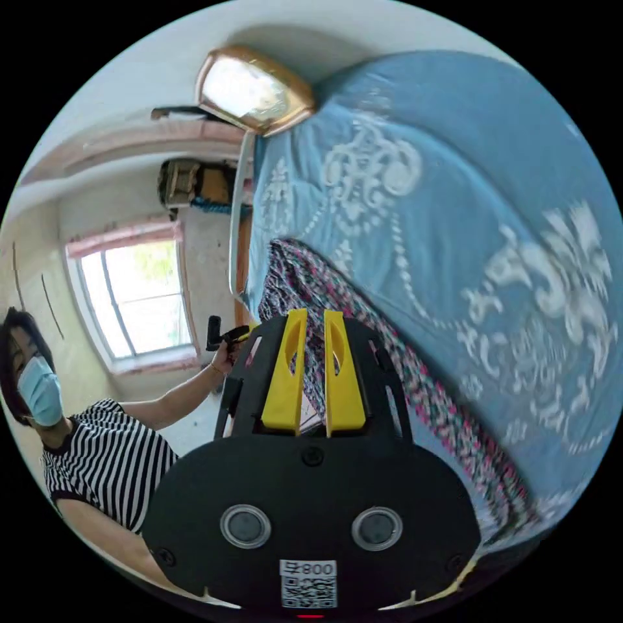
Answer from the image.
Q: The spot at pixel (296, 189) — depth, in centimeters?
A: Close to 37.1 centimeters.
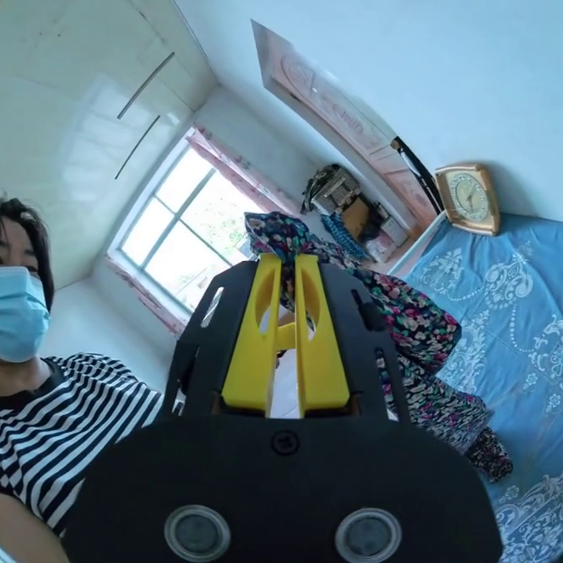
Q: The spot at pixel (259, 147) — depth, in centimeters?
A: Close to 246.5 centimeters.
